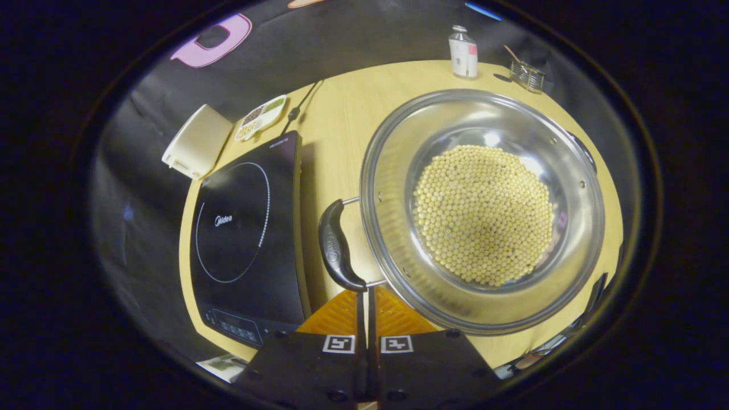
Which lies at a shorter distance from the camera: the induction cooktop located at (244, 228) or pixel (253, 146)?
induction cooktop located at (244, 228)
Judge whether pixel (352, 335) lies more than 5.2 centimeters away from the camera. True or false?
true
what depth is pixel (331, 220) at
[centimetres] Number only.
14
